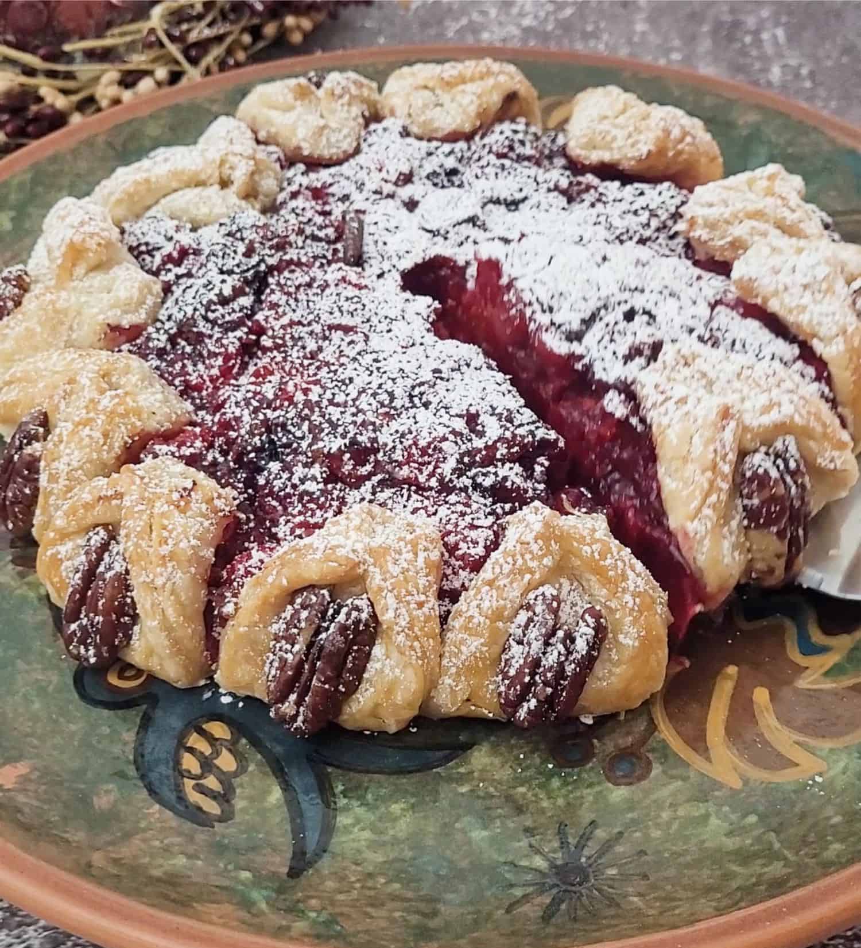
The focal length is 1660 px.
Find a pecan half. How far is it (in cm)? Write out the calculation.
Position in the image: (317, 658)
Endpoints: (291, 730), (344, 599)
Apparent size = sqrt((344 - 291)^2 + (730 - 599)^2) = 141 px
Actual size: about 3.0 cm
Depth = focal length * actual size / apparent size = 1660 * 3.0 / 141 = 35.3 cm
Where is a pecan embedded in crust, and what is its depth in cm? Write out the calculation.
Position in the image: (546, 658)
Endpoints: (522, 726), (562, 599)
Apparent size = sqrt((562 - 522)^2 + (726 - 599)^2) = 133 px
Actual size: about 2.9 cm
Depth = focal length * actual size / apparent size = 1660 * 2.9 / 133 = 36.2 cm
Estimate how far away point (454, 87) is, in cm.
49.4
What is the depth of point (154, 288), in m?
0.427
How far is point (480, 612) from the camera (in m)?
0.359
